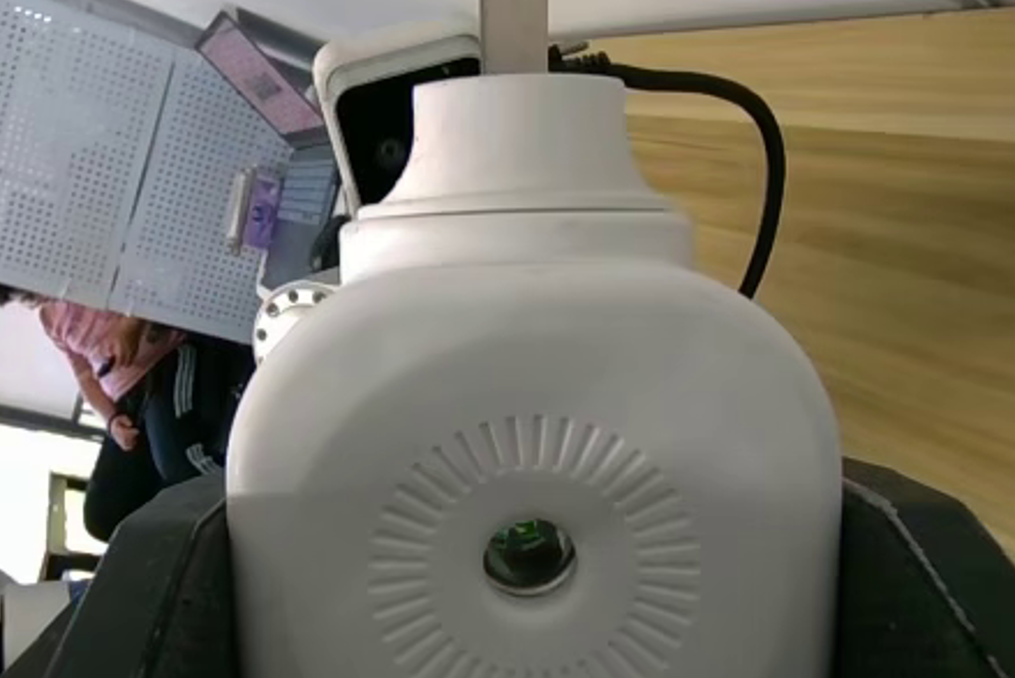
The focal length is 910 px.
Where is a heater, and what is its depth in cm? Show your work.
Location: (535, 551)
Edge pixels: (250, 387), (821, 387)
Span in the image = 821 - 250 = 571 px
Actual span ~ 5.1 cm
Depth = focal length * actual span / span in the image = 910 * 5.1 / 571 = 8.1 cm
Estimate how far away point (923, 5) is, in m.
0.405
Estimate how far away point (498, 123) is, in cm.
8.4
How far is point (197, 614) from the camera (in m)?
0.074
